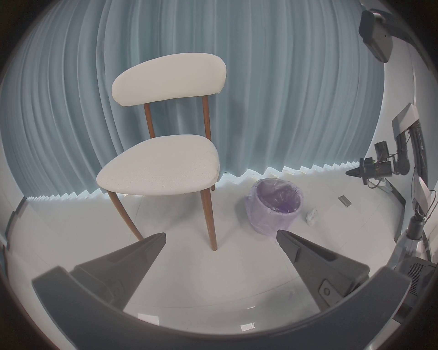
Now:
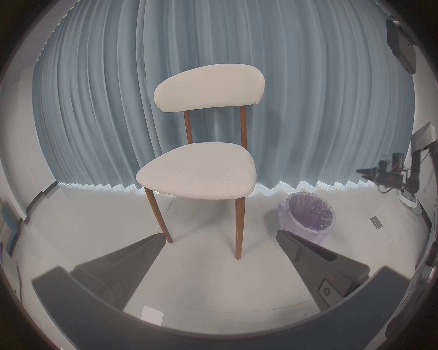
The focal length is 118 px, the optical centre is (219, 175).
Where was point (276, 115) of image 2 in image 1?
[239, 105]
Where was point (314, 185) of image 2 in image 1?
[280, 170]
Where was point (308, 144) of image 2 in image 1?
[272, 132]
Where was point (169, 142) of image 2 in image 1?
[131, 138]
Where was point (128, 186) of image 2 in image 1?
[93, 191]
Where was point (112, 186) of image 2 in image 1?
[77, 193]
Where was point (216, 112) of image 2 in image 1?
[178, 104]
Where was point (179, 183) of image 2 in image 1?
[141, 181]
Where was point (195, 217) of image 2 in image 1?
[167, 214]
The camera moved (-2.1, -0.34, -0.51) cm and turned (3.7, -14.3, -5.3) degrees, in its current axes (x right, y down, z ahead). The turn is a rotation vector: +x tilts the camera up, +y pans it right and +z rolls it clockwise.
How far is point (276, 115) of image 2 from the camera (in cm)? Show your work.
Same point in image 1: (239, 105)
Lens distortion: too large to triangulate
Depth by eye: about 59.8 cm
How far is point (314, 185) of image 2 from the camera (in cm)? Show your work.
Same point in image 1: (280, 170)
Lens distortion: too large to triangulate
Depth by eye: about 82.8 cm
